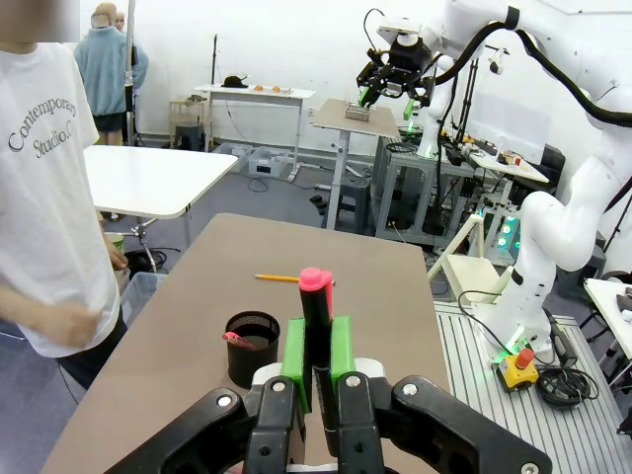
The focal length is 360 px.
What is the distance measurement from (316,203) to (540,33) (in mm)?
2795

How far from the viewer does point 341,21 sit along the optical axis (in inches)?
136.80

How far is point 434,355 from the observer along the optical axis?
648 millimetres

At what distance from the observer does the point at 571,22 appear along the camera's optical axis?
1.587ft

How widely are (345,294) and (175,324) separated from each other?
0.36m

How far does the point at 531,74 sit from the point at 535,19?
12.577 ft

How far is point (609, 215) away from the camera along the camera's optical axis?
2.42 meters

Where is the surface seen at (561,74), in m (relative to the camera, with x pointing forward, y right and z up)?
(0.513, 0.461, 0.323)

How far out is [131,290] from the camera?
6.035ft

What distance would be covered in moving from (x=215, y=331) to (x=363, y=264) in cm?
41.1

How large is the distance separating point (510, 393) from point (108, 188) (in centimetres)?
136.7

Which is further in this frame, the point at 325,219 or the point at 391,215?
the point at 325,219

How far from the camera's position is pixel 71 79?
50.3 centimetres

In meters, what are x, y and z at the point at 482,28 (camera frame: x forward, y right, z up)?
(0.566, 0.325, 0.428)

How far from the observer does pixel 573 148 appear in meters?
2.94

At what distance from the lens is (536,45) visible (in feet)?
1.88

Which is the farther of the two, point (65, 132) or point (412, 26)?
point (412, 26)

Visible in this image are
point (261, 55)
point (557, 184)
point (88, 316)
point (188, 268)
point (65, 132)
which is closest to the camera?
point (65, 132)

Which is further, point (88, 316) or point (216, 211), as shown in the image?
point (216, 211)

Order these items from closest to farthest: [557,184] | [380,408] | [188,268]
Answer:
[380,408] < [188,268] < [557,184]

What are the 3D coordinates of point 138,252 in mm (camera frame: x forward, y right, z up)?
(2192, -1199, -50)

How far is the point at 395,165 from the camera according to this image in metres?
2.36

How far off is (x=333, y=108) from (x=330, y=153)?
151.0 cm
